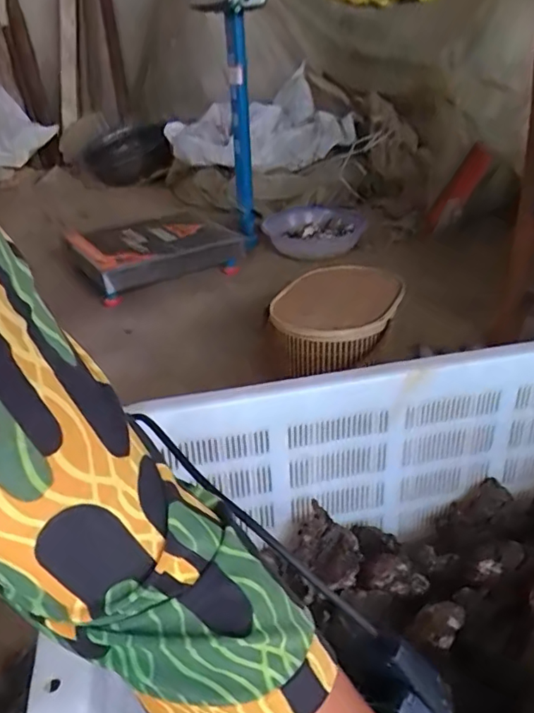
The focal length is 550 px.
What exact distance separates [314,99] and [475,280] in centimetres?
117.3

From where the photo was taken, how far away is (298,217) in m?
1.693

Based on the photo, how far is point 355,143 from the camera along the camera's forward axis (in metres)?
2.033

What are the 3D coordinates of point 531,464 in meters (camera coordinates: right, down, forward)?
(0.305, 0.125, 0.635)

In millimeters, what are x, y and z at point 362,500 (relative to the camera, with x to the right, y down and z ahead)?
(108, 164, 616)

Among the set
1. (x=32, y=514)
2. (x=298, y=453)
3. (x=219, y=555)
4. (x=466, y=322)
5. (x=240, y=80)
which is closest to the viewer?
(x=32, y=514)

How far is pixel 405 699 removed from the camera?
0.942ft

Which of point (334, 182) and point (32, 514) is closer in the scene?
point (32, 514)

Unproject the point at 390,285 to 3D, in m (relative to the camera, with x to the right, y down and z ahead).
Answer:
(0.230, -0.130, 1.040)

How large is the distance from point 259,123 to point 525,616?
1862 mm

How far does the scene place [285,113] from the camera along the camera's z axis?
1.968m

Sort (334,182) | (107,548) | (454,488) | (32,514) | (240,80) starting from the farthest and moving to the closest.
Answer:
(334,182)
(240,80)
(454,488)
(107,548)
(32,514)

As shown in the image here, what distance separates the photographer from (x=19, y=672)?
59.4 centimetres

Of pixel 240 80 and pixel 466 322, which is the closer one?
pixel 466 322

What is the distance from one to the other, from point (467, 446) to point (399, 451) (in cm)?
8.1

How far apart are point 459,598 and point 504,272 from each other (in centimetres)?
77.1

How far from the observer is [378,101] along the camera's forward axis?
2075mm

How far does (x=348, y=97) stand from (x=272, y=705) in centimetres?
212.6

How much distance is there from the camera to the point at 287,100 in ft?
7.157

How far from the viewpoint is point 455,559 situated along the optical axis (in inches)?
22.33

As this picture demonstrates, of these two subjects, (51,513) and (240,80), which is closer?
(51,513)

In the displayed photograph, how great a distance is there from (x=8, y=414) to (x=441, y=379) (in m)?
0.469

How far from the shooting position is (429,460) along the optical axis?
0.615 m
